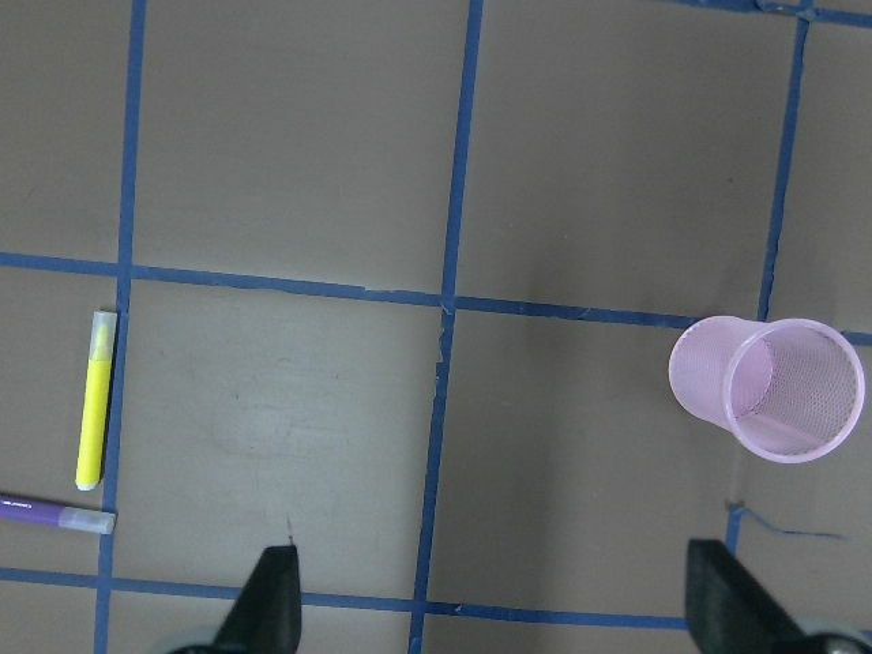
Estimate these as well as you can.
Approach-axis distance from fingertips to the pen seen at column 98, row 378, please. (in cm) 30 cm
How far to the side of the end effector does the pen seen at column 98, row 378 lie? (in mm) left by 262 mm
